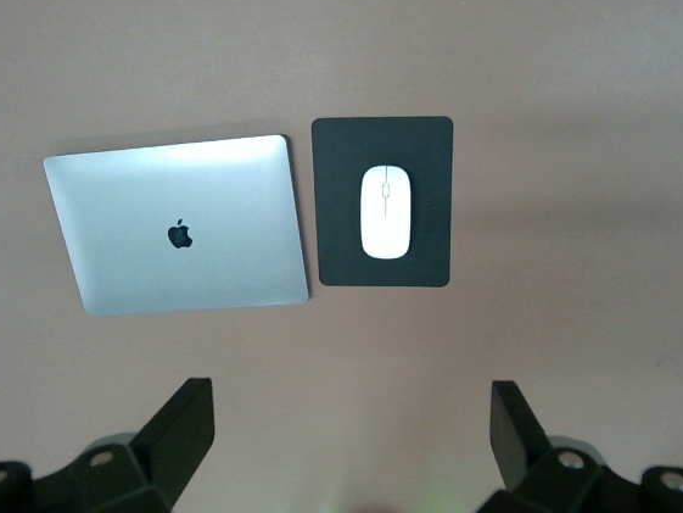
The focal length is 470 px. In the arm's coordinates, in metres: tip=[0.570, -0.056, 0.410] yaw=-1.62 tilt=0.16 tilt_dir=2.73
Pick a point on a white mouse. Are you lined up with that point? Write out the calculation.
White mouse: pixel (386, 195)
Where the gripper would land: (390, 200)
Gap right in the image ≈ -0.005 m
Gap up in the image ≈ 0.006 m
Image right, in the arm's axes = (cos(yaw), sin(yaw)) = (cos(-1.62), sin(-1.62)) = (-0.049, -0.999)
Image up, in the arm's axes = (-sin(yaw), cos(yaw)) = (0.999, -0.049)
Move = gap right × image right + gap up × image up = -0.005 × (-0.049, -0.999) + 0.006 × (0.999, -0.049) = (0.006, 0.005) m
Goal = tip + move = (0.570, -0.056) + (0.006, 0.005) = (0.576, -0.051) m
Distance to move = √(0.006² + 0.005²) = 0.008 m
Lined up (within 0.02 m)? 0.008 < 0.02, so yes
